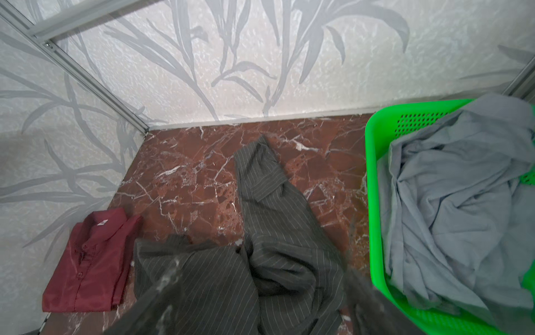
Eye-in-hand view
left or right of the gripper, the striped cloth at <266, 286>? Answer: right
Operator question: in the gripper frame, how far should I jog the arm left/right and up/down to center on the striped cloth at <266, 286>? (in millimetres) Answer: 15 right, then 288 down
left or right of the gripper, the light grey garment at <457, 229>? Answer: right
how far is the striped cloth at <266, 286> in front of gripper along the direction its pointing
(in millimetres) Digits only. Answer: 181
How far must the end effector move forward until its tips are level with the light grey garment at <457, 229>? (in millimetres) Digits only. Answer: 174
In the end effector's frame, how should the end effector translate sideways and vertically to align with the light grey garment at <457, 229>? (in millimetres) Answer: 335 right, then 140 down
